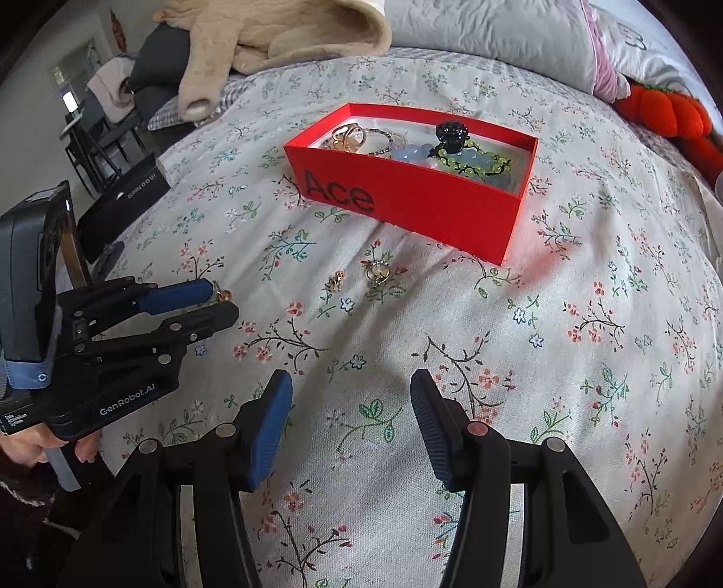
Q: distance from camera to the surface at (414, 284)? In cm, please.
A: 16.5 centimetres
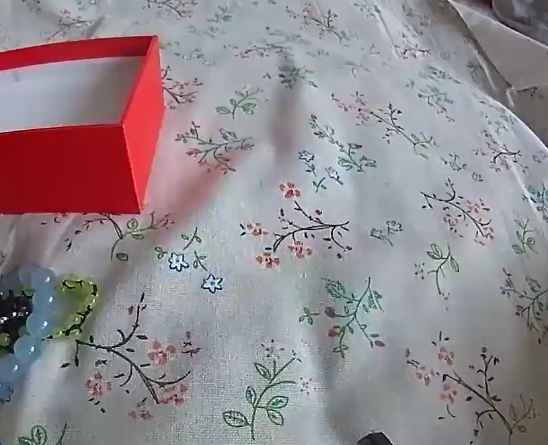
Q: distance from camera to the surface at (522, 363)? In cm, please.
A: 18.8 centimetres
